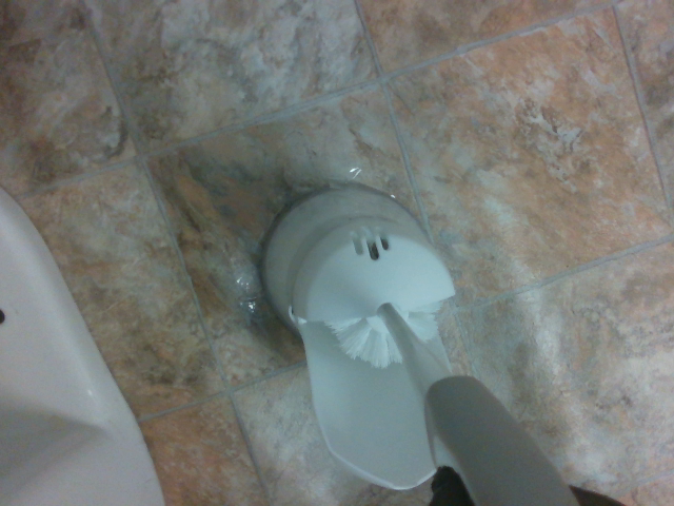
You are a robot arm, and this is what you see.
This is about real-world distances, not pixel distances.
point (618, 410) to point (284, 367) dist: 289 millimetres.
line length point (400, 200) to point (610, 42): 211 millimetres.
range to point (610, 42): 521 millimetres.
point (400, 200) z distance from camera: 522 millimetres.
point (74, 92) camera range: 491 millimetres.
